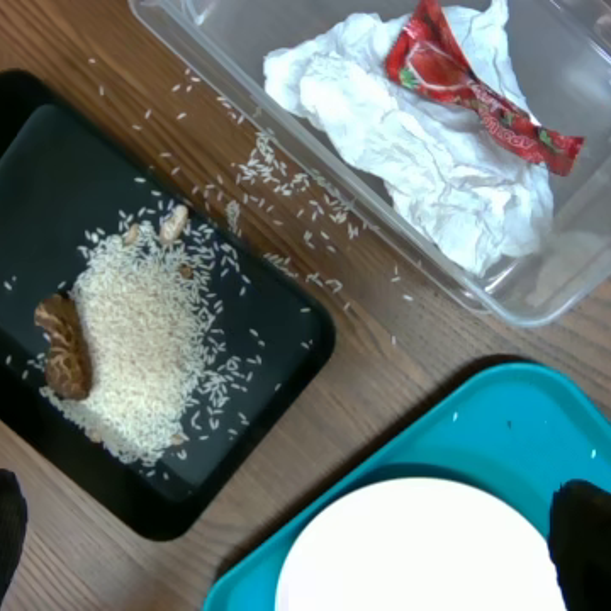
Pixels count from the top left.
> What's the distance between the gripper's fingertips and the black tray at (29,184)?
Approximately 13.8in.
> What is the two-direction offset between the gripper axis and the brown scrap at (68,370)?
Left 5.7in, down 4.8in.
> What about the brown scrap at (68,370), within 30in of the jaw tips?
Yep.
